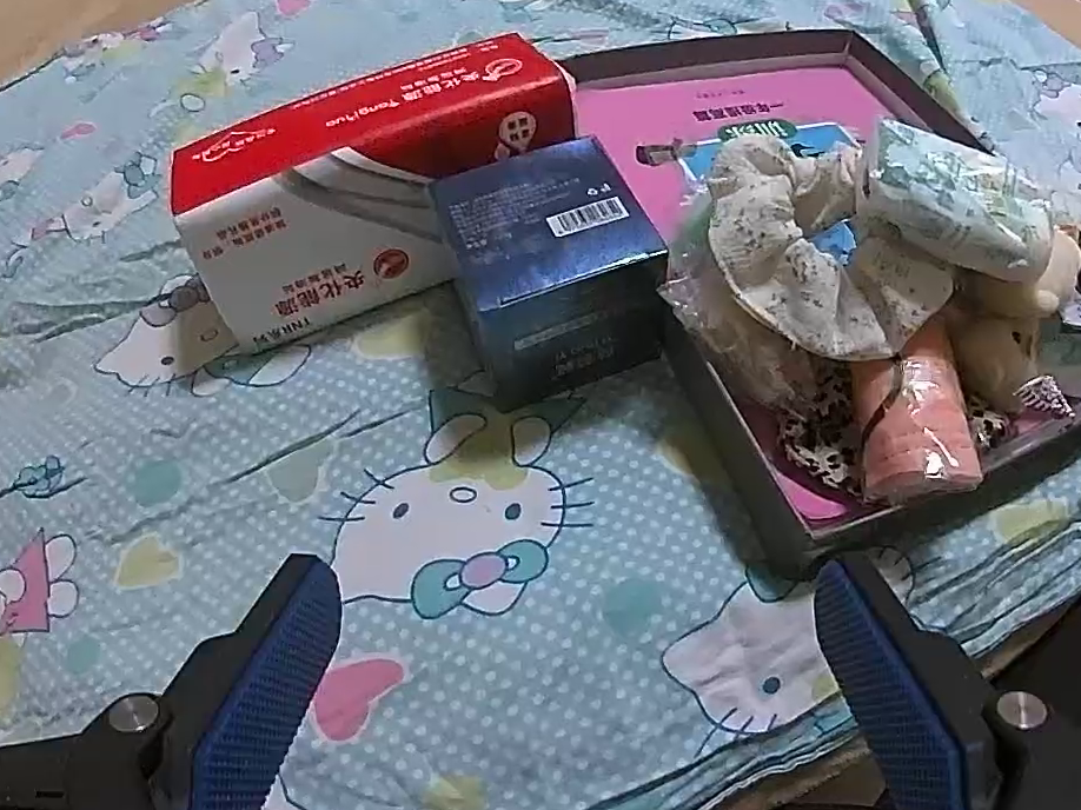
How much is the width of the dark blue box?
77 millimeters
